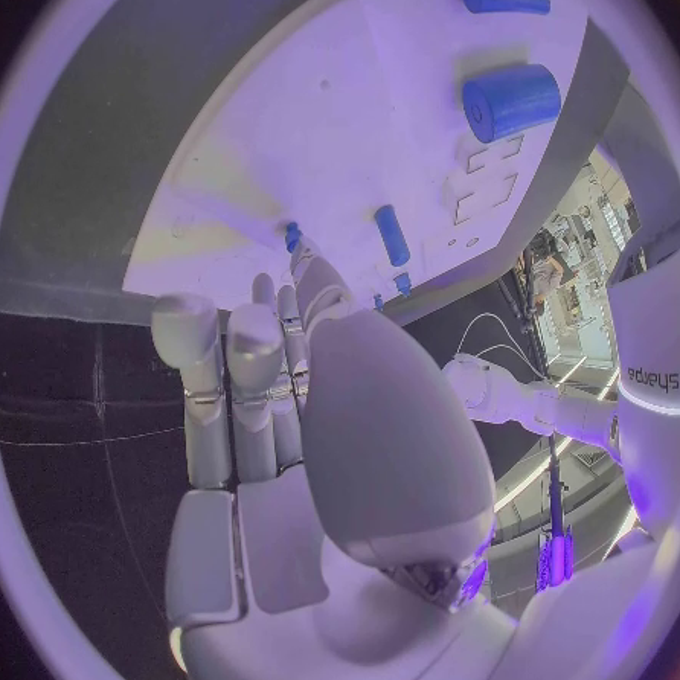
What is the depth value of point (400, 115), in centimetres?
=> about 9.3 centimetres
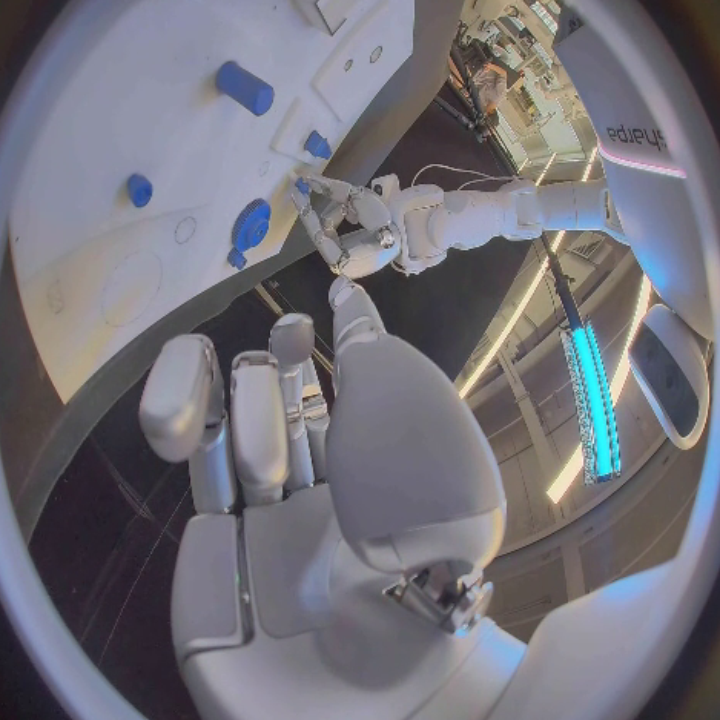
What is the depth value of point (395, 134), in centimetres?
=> about 49.5 centimetres
